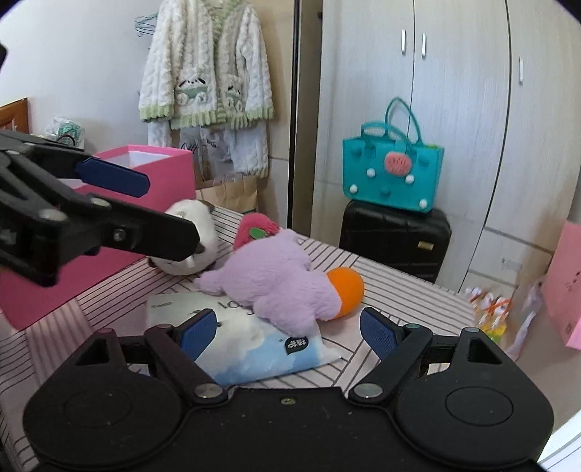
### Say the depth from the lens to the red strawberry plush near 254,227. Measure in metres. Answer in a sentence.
The distance from the camera to the red strawberry plush near 254,227 is 0.254 m.

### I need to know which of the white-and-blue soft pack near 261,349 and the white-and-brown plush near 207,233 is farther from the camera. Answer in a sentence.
Between the white-and-blue soft pack near 261,349 and the white-and-brown plush near 207,233, the more distant from the lens is the white-and-brown plush.

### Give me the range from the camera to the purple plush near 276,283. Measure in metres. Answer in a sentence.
In this image, the depth of the purple plush near 276,283 is roughly 0.189 m.

